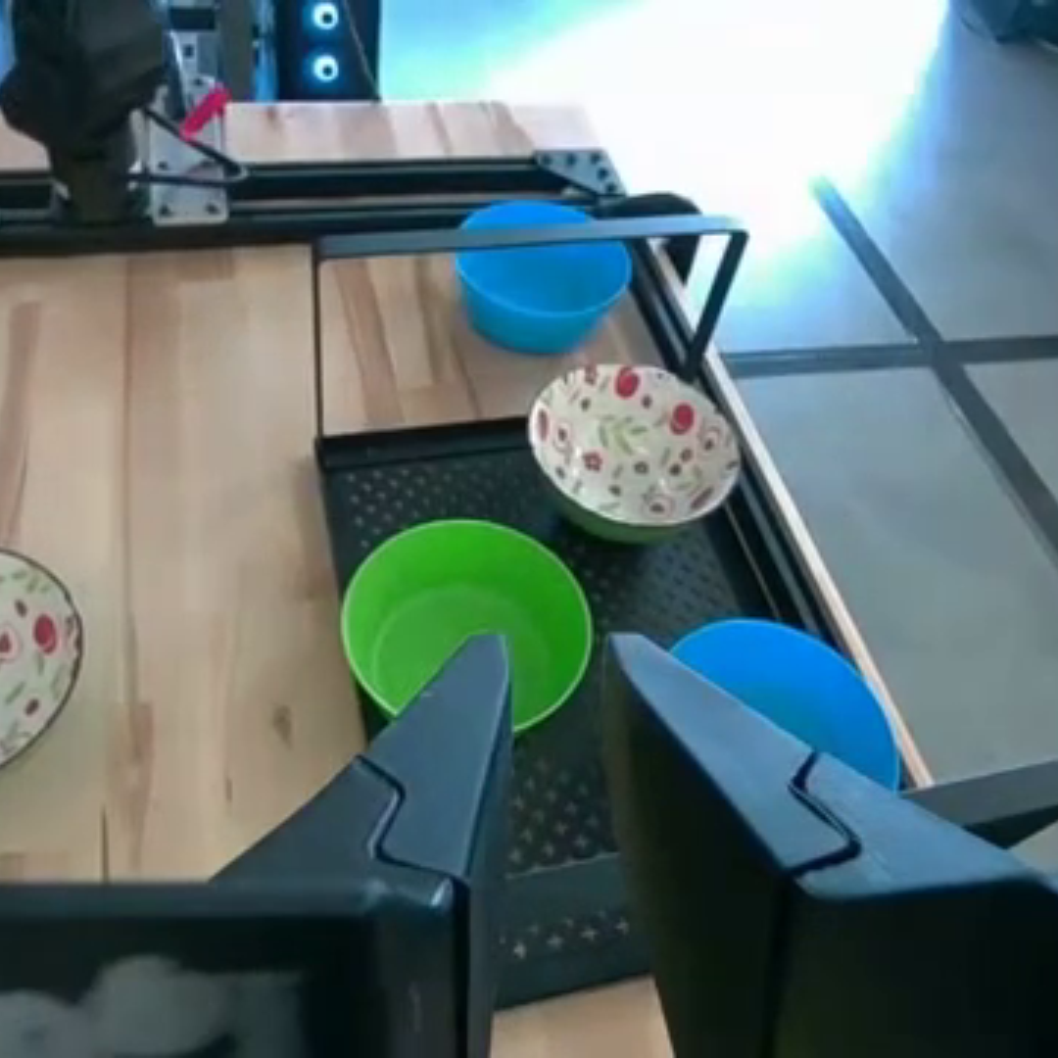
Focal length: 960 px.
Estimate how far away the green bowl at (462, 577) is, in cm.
45.9
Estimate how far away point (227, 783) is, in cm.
44.6
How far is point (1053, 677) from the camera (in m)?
1.549
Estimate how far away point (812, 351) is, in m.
2.007
